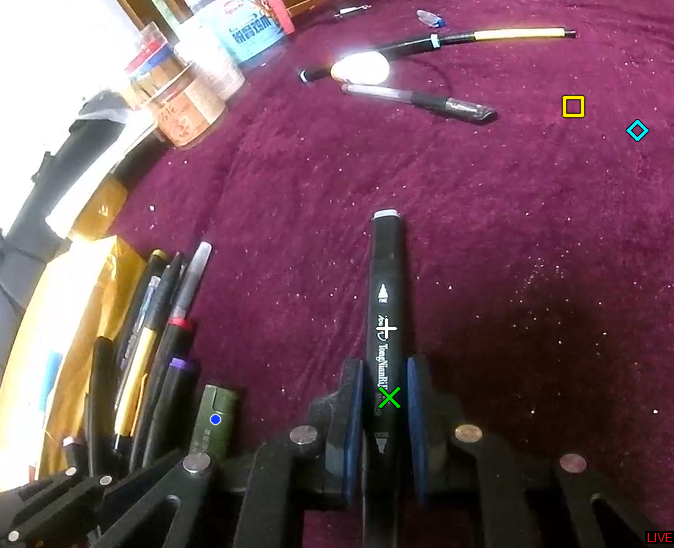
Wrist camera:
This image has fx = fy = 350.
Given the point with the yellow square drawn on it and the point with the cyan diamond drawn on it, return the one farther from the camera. point with the yellow square drawn on it
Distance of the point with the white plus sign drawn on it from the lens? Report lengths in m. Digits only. 0.127
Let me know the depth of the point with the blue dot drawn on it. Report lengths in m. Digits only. 0.144
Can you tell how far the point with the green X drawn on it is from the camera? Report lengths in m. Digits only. 0.113
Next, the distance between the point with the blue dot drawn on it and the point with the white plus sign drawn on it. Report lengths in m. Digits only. 0.090
